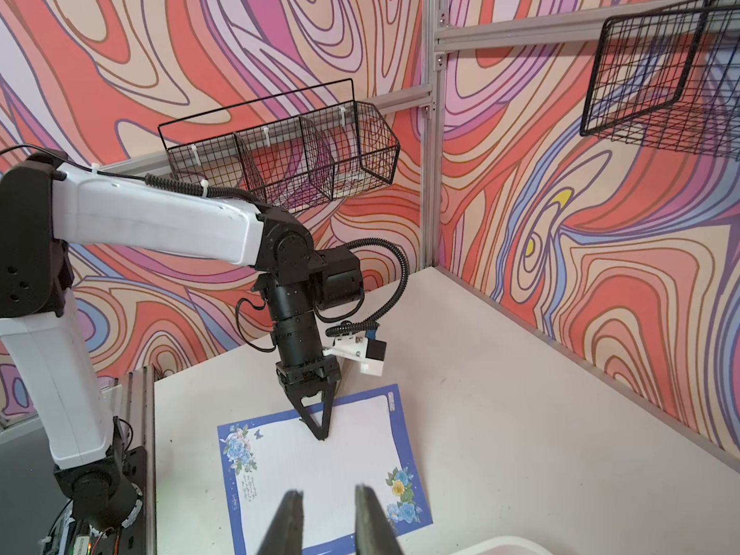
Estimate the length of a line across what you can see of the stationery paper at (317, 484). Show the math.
True size ≈ 26.6 cm
Edge pixels: (227, 506), (414, 461)
Size in the image = √((414 - 227)² + (506 - 461)²) = 192 px
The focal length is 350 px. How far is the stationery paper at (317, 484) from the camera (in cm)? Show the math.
Distance = focal length × true size / size in the image = 350 × 26.6 / 192 = 48.5 cm
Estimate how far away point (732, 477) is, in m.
0.436
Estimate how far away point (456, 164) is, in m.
0.772
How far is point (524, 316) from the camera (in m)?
0.734
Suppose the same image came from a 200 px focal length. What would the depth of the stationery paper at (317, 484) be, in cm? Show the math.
Distance = focal length × true size / size in the image = 200 × 26.6 / 192 = 27.7 cm
